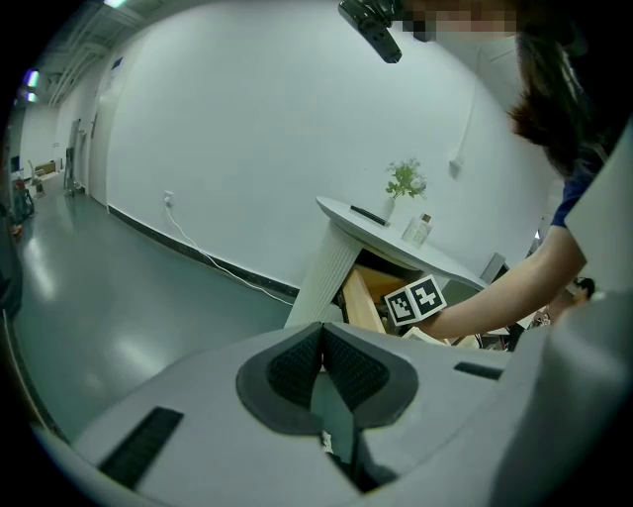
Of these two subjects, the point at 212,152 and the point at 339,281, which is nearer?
the point at 339,281

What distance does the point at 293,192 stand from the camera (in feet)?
2.60

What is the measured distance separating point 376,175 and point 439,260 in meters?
0.57

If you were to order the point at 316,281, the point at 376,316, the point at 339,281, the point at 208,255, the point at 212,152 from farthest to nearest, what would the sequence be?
1. the point at 208,255
2. the point at 212,152
3. the point at 316,281
4. the point at 339,281
5. the point at 376,316

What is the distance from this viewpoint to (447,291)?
68.9 cm

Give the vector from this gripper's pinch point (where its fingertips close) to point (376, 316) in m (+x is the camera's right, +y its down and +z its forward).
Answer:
(0.106, 0.075, 0.159)

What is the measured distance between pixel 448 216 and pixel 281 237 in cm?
112.6

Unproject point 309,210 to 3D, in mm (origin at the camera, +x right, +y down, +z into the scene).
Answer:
(-52, -233, 832)

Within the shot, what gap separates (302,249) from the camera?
93.4cm

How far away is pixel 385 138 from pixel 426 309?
85.2cm

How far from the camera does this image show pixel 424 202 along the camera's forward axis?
78.5cm

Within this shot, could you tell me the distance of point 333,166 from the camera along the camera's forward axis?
2.394 ft

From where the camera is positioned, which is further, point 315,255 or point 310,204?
point 315,255

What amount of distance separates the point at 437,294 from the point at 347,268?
0.781 ft

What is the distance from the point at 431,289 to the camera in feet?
0.74

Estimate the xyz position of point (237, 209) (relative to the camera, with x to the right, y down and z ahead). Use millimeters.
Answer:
(-492, -256, 832)

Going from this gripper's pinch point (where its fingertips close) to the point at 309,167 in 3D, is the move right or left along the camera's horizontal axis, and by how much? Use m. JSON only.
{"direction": "left", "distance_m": 0.057}

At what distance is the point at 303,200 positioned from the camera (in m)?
0.81

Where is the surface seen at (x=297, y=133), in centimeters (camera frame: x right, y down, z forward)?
(-11.0, -61.8, 65.8)

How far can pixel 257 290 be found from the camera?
101.8cm

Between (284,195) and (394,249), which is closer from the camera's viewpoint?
(394,249)

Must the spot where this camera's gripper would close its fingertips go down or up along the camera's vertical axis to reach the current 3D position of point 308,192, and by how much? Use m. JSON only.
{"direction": "up", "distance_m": 0.377}

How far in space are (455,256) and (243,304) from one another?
1599 millimetres

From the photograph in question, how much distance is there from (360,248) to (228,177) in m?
0.85

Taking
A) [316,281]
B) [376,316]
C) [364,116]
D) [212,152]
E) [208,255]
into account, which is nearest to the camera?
[376,316]

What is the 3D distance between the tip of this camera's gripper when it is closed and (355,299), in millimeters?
269

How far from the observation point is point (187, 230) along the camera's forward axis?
0.89 m
